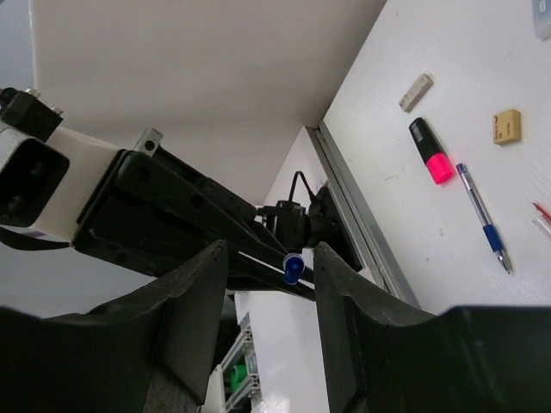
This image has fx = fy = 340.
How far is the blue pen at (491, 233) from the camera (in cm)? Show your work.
Real size: about 13.5 cm
Edges: (458, 163), (509, 272)
Size in pixels = sqrt((509 - 458)^2 + (272 - 163)^2) = 120 px
Distance = focal length * real size / size in pixels = 340 * 13.5 / 120 = 38.2 cm
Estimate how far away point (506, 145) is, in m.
0.36
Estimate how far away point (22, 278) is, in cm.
146.0
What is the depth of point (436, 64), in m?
0.47
